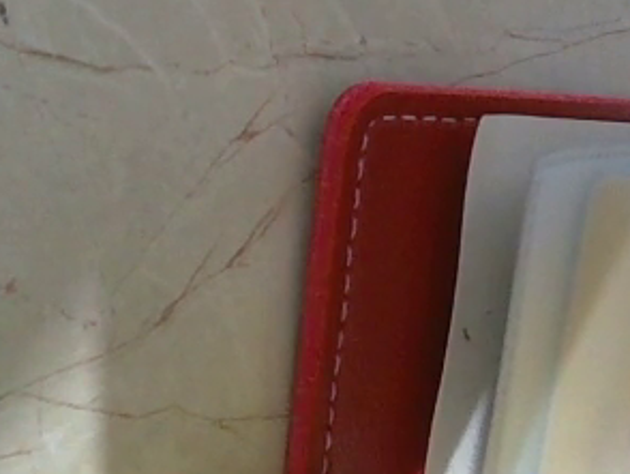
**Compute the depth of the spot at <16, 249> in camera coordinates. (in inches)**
2.7

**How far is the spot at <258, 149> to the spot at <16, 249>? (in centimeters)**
2.5

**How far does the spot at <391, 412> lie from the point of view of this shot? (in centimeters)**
9.4

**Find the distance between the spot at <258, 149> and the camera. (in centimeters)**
8.1

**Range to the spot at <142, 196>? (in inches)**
2.9

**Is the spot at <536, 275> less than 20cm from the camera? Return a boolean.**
True

